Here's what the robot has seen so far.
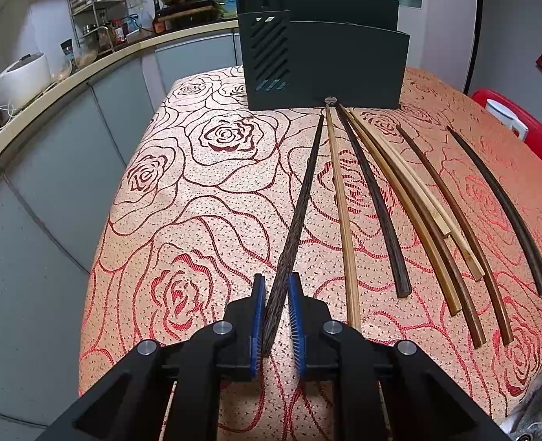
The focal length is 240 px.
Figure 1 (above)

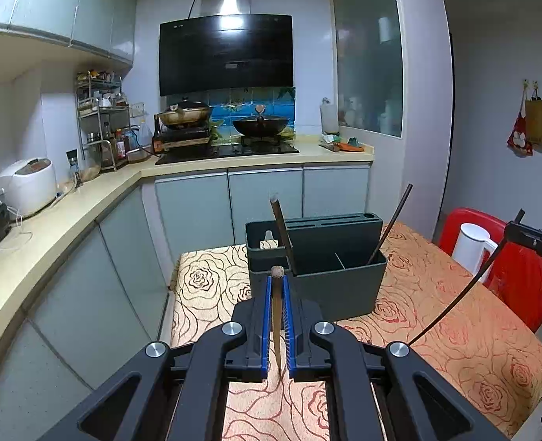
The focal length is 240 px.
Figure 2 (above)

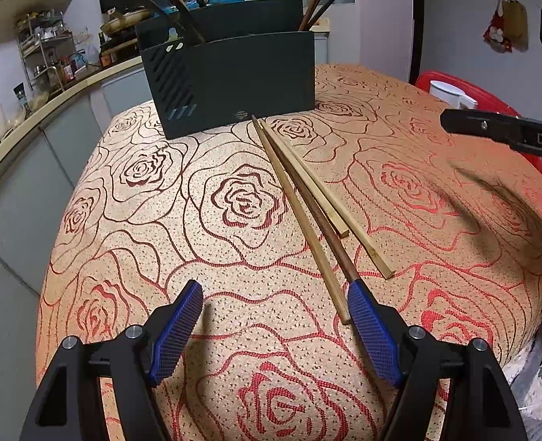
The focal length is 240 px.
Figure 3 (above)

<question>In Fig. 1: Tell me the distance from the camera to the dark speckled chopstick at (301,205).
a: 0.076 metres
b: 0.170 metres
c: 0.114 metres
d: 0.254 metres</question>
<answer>b</answer>
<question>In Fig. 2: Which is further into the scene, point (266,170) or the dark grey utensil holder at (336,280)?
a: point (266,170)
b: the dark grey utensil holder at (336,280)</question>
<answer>a</answer>
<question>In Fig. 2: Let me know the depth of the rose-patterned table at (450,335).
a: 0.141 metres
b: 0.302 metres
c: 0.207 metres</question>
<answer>b</answer>
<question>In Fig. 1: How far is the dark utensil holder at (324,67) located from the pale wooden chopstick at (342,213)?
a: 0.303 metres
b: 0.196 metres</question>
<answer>b</answer>
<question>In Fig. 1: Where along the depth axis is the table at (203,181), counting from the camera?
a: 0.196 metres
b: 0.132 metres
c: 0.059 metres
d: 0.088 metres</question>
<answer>a</answer>
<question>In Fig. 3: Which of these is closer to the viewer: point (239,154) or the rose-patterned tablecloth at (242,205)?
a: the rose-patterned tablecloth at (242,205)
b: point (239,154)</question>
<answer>a</answer>
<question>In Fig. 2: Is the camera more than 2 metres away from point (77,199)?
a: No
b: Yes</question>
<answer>a</answer>
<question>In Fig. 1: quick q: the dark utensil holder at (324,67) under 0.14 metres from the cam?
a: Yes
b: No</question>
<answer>b</answer>
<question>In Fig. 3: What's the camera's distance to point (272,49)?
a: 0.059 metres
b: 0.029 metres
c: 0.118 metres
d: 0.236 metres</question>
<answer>d</answer>
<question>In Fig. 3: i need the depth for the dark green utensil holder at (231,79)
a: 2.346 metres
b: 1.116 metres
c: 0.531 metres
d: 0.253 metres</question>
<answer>d</answer>
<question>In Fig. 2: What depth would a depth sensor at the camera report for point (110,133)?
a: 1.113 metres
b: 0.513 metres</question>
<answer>a</answer>
